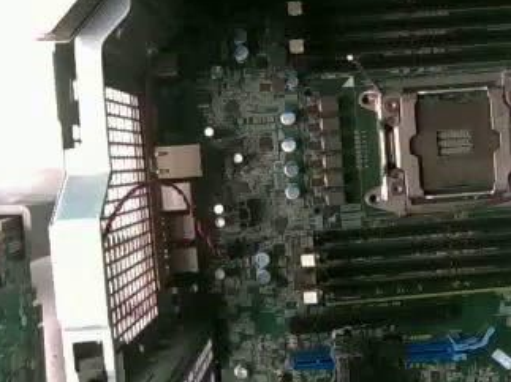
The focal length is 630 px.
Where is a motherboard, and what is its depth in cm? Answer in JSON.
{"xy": [442, 191], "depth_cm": 34.8}
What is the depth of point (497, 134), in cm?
34.8
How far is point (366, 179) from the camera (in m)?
0.350
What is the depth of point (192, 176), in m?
0.320
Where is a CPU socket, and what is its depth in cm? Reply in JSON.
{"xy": [456, 152], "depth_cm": 34.8}
